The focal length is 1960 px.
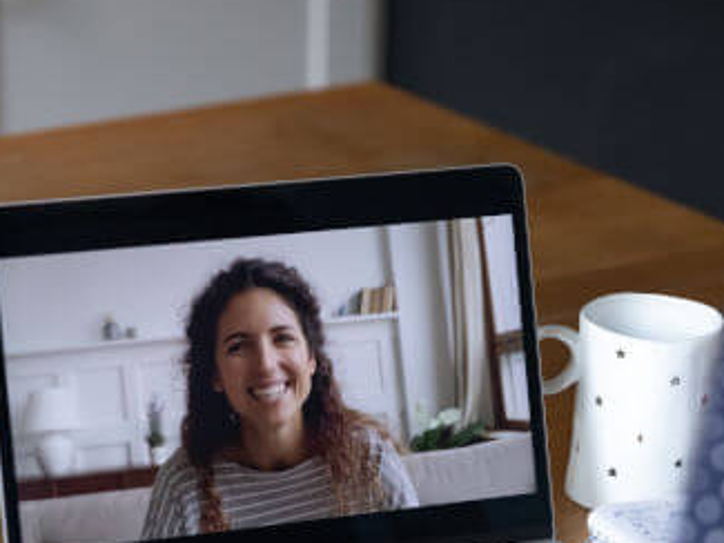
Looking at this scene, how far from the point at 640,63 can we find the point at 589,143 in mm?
182

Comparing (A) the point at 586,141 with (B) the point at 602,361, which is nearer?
(B) the point at 602,361

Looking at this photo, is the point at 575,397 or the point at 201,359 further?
the point at 575,397

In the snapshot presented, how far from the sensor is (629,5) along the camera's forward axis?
121 inches

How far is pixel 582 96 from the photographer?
10.5 feet

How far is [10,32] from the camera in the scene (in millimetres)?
3010

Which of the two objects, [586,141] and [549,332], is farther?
[586,141]

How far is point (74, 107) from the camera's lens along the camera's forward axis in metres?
3.11

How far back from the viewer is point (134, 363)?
1.11m

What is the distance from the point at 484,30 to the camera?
336 centimetres

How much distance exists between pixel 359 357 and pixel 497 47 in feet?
7.41

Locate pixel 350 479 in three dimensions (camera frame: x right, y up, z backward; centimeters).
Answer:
(-1, -12, -114)

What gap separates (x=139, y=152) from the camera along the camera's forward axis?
1803 millimetres

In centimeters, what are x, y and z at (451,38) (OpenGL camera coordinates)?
(16, 40, -343)

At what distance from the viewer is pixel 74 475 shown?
1.10 m

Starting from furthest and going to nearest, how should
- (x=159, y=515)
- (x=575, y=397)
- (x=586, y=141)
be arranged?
1. (x=586, y=141)
2. (x=575, y=397)
3. (x=159, y=515)

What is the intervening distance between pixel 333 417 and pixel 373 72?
2362mm

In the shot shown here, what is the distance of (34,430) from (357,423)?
0.61ft

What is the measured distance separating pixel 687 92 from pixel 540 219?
53.3 inches

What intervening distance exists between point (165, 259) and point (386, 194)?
142mm

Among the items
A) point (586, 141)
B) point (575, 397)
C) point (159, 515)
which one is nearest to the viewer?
point (159, 515)

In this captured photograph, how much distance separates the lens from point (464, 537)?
1167 mm

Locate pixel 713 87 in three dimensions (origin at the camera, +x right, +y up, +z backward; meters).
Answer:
(0.53, 0.28, -2.95)
